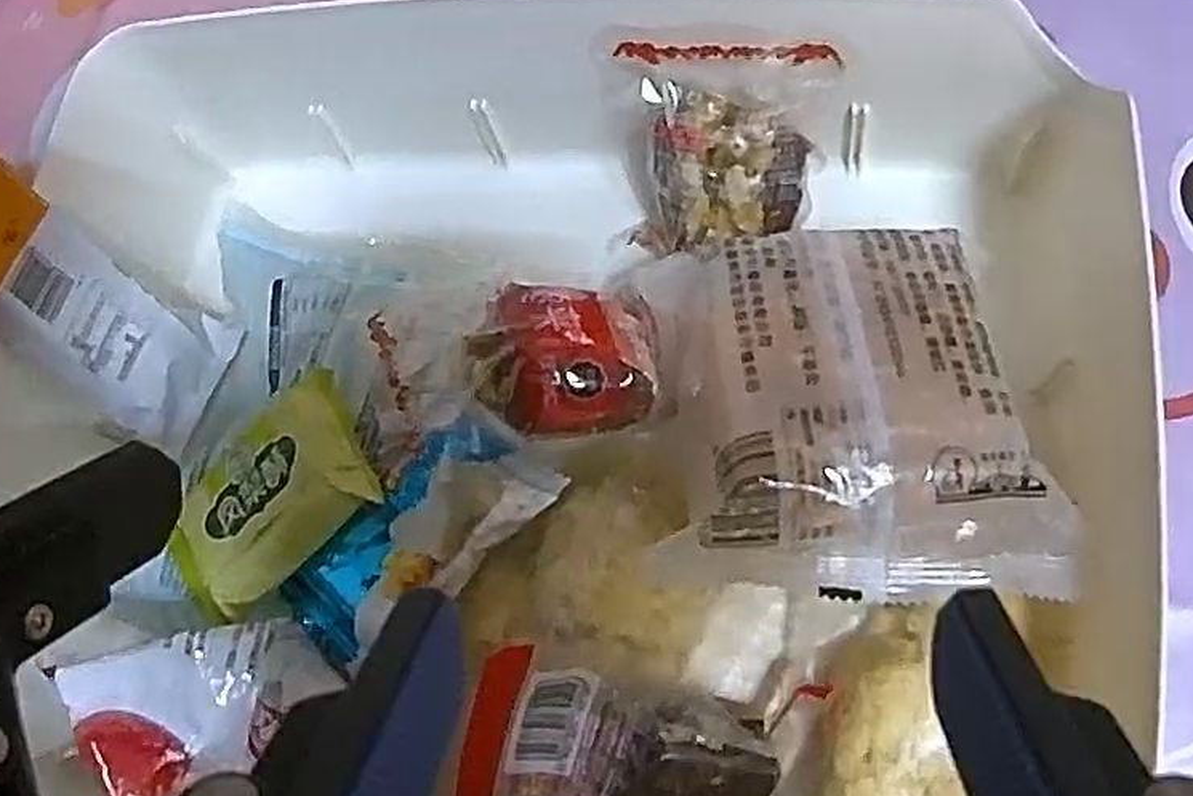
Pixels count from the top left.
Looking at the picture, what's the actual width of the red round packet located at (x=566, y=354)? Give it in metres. 0.049 m
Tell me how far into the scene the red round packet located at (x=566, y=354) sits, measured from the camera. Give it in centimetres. 25.2 cm
